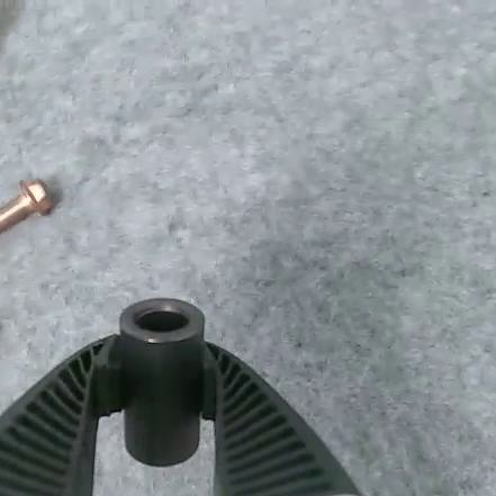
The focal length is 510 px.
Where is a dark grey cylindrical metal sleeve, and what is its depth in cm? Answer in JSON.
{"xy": [161, 393], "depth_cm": 11.5}
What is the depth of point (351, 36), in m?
0.276
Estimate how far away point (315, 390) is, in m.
0.218
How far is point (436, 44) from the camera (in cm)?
26.8
